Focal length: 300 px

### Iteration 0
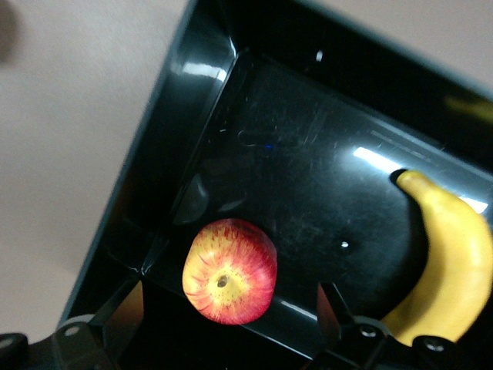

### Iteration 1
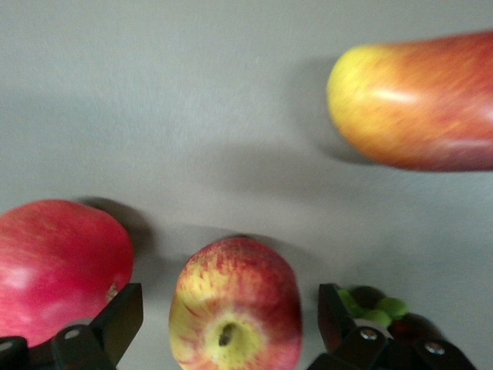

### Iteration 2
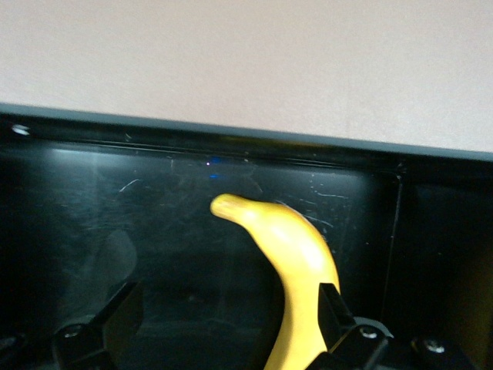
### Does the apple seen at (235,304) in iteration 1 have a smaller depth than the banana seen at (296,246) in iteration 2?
yes

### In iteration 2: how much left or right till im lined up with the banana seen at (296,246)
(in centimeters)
right: 4.2 cm

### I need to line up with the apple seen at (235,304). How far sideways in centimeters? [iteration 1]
right: 0.4 cm

